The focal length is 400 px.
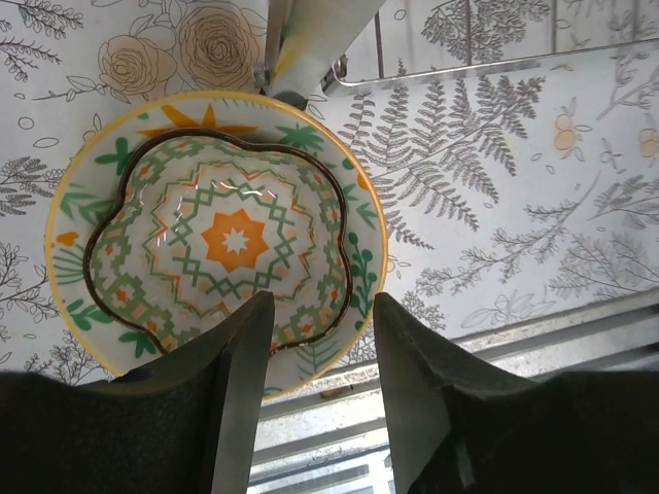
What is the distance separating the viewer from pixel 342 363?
24.2cm

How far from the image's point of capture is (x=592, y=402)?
3.3 centimetres

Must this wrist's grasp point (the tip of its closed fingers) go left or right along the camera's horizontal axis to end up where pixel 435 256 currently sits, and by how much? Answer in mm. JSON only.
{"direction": "right", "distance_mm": 64}

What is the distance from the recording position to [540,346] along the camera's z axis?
0.859 feet

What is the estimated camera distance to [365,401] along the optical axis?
251mm

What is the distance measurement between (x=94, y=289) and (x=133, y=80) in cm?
10.3

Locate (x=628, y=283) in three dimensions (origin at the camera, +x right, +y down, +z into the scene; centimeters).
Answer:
(19.7, 2.0, 26.1)

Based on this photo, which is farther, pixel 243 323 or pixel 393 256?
pixel 393 256

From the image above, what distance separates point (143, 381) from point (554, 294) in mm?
254

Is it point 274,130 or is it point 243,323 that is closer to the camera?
point 243,323

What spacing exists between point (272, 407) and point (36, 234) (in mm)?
158

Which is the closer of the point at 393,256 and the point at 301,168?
the point at 301,168

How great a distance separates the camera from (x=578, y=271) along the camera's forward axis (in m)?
0.25

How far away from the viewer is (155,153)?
0.480 feet

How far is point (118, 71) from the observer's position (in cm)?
18.6

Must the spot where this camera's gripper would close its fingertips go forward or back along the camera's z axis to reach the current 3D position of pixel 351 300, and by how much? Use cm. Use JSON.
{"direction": "forward", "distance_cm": 2.8}

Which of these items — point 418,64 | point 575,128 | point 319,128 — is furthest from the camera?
point 575,128

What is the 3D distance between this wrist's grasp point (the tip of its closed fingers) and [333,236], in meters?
0.04

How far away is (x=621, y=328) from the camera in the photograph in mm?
269

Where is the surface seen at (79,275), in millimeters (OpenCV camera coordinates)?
(-94, 8, 148)

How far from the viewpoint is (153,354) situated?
0.521 feet

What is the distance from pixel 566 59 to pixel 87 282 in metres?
0.26

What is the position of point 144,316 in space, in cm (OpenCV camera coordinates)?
(-7.6, 2.6, 16.1)

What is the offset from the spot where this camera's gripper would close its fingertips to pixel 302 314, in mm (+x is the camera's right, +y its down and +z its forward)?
(-10, 10, 38)

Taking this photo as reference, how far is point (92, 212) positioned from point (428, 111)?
0.549ft

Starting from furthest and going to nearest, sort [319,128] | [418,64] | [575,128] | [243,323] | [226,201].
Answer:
[575,128], [418,64], [226,201], [319,128], [243,323]

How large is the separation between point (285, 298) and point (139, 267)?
0.07 meters
